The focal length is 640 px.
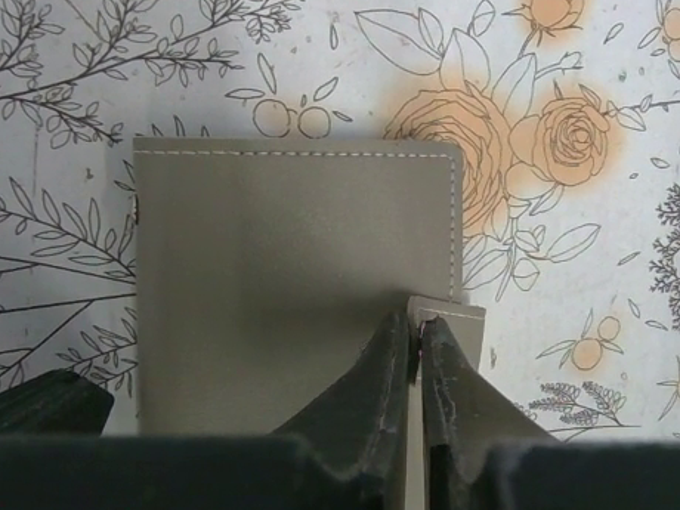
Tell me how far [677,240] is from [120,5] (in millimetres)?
174

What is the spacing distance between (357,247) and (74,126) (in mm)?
67

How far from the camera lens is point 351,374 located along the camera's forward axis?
10.6 cm

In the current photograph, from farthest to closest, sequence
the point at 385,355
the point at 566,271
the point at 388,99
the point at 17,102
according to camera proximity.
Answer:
1. the point at 566,271
2. the point at 388,99
3. the point at 17,102
4. the point at 385,355

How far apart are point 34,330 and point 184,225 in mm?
41

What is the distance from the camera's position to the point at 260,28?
15.5cm

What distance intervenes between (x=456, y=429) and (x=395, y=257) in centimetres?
7.5

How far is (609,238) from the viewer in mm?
191

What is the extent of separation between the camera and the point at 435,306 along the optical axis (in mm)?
155

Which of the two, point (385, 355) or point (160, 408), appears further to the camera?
point (160, 408)

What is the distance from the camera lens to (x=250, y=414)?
0.151 meters

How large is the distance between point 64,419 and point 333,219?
6.9cm

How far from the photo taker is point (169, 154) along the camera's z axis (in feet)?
0.479

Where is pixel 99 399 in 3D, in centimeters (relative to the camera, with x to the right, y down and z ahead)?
(-5.2, 3.2, 14.8)

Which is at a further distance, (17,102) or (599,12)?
(599,12)

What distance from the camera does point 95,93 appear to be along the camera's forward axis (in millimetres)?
148

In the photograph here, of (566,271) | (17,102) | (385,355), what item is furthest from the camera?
(566,271)

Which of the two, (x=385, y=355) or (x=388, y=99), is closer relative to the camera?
(x=385, y=355)

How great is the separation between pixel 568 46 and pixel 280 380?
122mm

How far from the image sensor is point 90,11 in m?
0.145

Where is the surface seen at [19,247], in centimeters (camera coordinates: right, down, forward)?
(-6.9, -0.2, 14.8)

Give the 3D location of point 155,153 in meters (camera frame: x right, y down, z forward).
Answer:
(-0.040, -0.022, 0.146)

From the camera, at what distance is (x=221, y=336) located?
149mm
